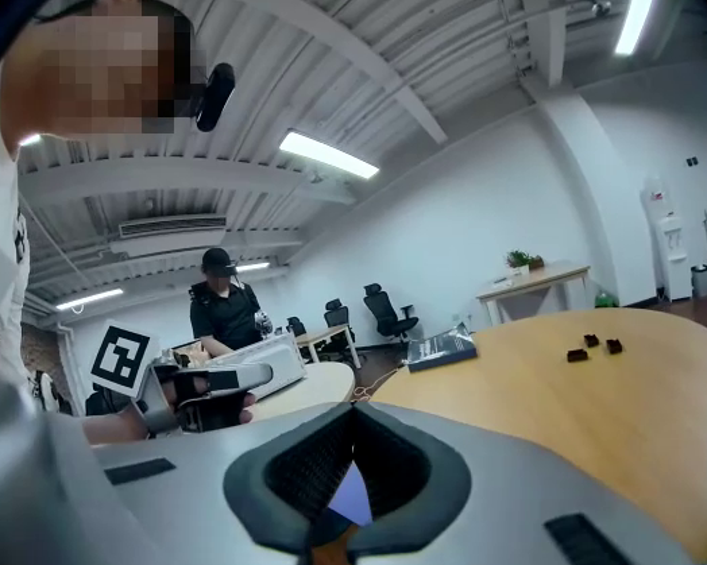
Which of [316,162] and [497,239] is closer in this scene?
[497,239]

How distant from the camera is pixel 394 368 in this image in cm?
258.0

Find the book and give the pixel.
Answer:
(348, 495)

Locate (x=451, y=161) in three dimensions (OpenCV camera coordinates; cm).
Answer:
(132.5, -168.7, 247.1)

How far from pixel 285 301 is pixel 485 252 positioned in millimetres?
4913

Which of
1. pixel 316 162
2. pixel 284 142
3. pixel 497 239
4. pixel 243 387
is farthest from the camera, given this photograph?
pixel 316 162

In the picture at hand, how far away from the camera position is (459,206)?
2540 mm

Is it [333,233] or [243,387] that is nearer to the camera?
[243,387]

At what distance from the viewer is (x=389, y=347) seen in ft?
12.062

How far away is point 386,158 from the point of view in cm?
301.8

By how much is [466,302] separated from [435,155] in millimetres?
2123

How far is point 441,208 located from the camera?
2.697 meters

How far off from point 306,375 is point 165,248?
3.002 meters

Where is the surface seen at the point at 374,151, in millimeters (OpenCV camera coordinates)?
(309, -1965, 2819)

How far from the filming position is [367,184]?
130.97 inches

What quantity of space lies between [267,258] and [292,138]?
433.9 centimetres

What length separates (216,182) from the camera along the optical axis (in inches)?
74.11

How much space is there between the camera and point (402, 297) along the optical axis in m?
3.337
